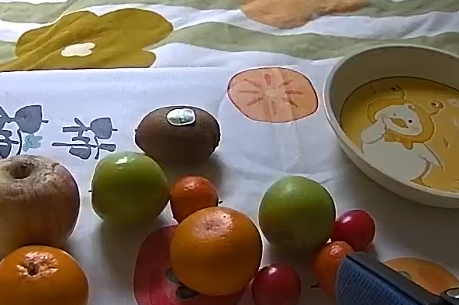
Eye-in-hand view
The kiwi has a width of 4.4 centimeters.
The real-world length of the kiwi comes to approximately 6.5 centimeters.
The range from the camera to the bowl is 46.0 centimeters.
